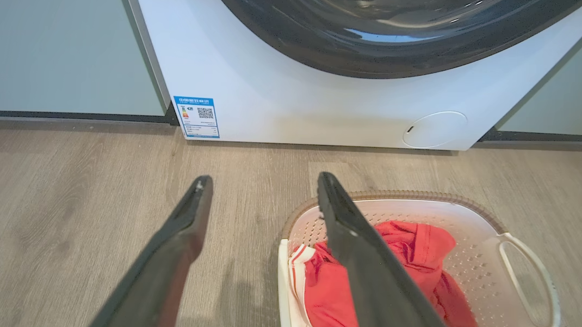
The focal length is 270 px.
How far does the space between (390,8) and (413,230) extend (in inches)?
12.03

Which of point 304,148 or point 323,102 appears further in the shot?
point 304,148

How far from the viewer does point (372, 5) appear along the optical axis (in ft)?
0.995

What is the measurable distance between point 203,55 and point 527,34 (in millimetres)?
410

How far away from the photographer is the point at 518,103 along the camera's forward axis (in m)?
0.493

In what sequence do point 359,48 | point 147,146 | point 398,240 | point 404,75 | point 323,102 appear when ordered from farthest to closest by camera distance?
point 147,146 → point 323,102 → point 398,240 → point 404,75 → point 359,48

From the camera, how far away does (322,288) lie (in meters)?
0.375

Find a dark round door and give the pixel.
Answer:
(393, 20)

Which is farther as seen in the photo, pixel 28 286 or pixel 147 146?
pixel 147 146

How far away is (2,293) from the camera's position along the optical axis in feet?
1.243

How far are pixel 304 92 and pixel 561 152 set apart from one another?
0.698 meters

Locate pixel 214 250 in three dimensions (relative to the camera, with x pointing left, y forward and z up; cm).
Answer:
(13.1, 45.0, -14.8)

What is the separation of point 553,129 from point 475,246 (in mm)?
395

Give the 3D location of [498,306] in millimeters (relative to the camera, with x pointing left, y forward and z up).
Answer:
(-266, 356, -183)

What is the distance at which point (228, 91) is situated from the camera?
0.428m

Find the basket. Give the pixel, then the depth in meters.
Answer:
[469, 216], 0.377 meters

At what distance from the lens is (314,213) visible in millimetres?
377

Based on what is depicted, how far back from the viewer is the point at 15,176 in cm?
48.7

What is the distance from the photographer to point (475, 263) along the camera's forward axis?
15.46 inches
